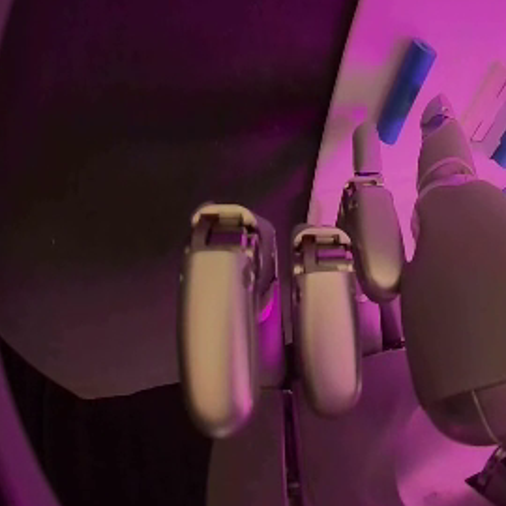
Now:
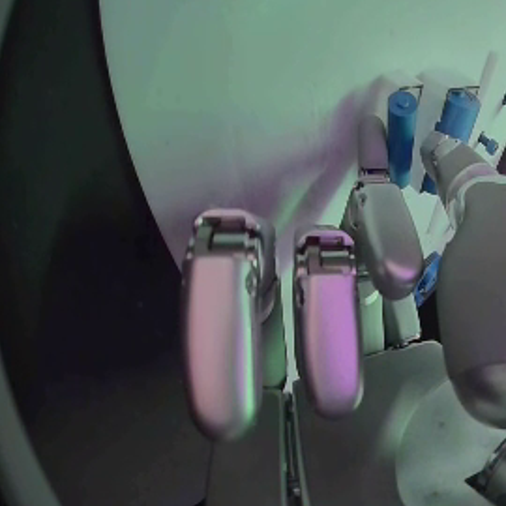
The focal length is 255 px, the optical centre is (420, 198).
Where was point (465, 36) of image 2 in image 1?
out of view
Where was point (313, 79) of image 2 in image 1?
[467, 35]
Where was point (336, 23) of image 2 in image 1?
[491, 8]
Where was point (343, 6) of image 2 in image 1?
[498, 1]
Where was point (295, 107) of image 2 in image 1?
[451, 46]
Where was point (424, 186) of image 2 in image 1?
[494, 153]
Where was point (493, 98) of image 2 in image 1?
out of view
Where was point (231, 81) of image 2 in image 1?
[431, 4]
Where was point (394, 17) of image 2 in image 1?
out of view
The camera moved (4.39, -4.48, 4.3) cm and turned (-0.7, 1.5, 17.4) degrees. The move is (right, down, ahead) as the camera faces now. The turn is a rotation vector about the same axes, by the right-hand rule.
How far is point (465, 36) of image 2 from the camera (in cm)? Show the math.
Match in image 1: out of view, so can't triangulate
Depth ≈ 15.9 cm
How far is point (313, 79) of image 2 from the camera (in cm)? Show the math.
Match in image 1: (467, 35)
Lens distortion: too large to triangulate
Depth ≈ 9.6 cm
